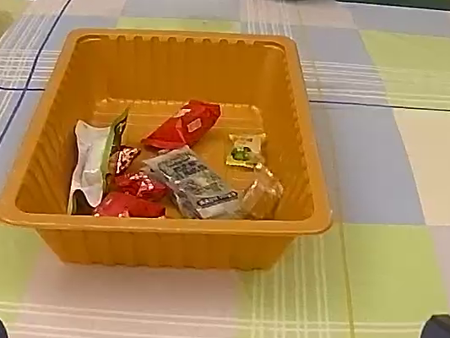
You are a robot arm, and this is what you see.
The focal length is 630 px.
Depth to the small yellow candy at (246,149), please. Round it. Don't use digits. Not visible? Then just say "not visible". Answer: fifty-four centimetres
Point to a grey packet. Not visible? Then just say "not visible". Answer: (195,185)
